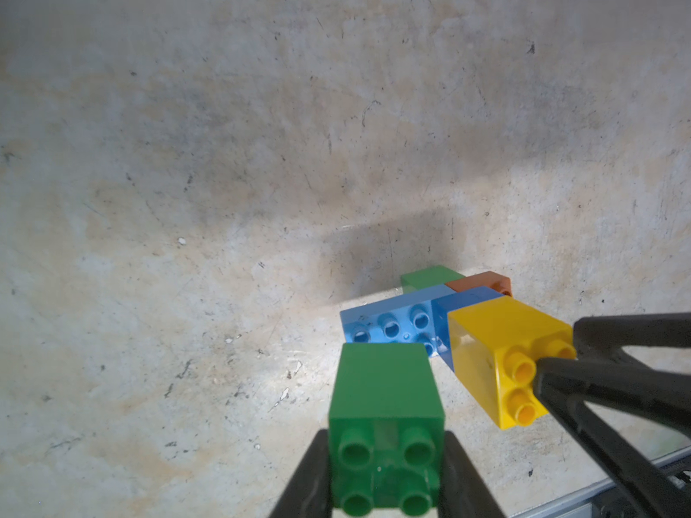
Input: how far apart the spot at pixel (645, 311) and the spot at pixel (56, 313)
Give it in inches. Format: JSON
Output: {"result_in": 17.5}
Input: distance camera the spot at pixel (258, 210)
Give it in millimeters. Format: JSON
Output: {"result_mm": 184}
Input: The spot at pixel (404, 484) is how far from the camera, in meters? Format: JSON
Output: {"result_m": 0.066}
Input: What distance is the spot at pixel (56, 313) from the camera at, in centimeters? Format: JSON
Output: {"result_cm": 18.1}
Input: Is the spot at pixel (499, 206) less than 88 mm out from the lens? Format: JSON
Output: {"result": false}
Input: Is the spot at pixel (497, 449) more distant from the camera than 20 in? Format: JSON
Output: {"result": false}
